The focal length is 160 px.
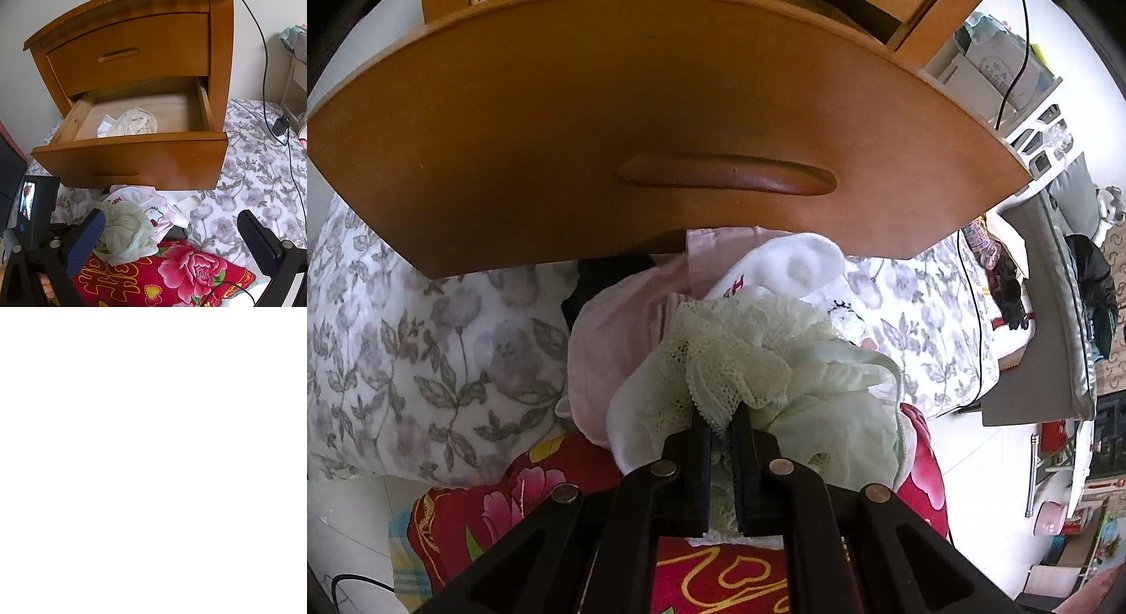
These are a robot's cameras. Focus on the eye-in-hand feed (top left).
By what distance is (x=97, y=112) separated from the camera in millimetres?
466

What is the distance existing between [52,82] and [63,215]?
413 mm

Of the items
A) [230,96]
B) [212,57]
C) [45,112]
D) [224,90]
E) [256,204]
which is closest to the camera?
[212,57]

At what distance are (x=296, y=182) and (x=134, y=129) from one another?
0.53m

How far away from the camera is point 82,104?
0.43 m

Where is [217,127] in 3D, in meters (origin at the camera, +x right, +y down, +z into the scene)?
(0.172, -0.071, 0.403)

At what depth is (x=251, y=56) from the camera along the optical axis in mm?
498

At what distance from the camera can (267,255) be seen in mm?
55

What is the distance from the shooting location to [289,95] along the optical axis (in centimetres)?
56.4

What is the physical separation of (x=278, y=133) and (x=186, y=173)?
44.2cm

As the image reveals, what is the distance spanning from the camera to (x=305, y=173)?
1.182 ft

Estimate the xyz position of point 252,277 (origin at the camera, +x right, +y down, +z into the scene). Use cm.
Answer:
(22.1, 28.5, 22.7)

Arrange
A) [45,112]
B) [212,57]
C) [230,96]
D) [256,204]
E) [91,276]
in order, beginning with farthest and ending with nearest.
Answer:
1. [45,112]
2. [230,96]
3. [256,204]
4. [212,57]
5. [91,276]

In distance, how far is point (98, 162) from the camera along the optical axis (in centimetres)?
26.1

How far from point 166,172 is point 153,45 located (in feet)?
0.82

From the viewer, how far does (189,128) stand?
1.143 ft

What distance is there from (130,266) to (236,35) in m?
0.79

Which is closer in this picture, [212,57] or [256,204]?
[212,57]

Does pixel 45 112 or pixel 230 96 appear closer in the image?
pixel 230 96

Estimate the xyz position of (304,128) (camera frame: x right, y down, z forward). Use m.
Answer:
(0.596, -0.115, 0.414)

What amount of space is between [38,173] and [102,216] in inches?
28.21

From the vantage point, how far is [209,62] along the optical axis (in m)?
0.28

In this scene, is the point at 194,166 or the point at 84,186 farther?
the point at 84,186
